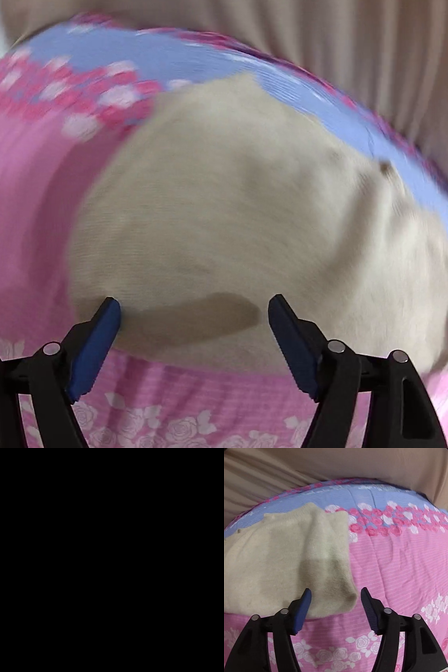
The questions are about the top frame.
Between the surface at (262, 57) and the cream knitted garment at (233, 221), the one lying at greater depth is the surface at (262, 57).
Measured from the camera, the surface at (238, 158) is 17.6 cm away.
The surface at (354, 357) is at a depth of 6.5 cm.
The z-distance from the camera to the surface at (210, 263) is 14.0 cm.
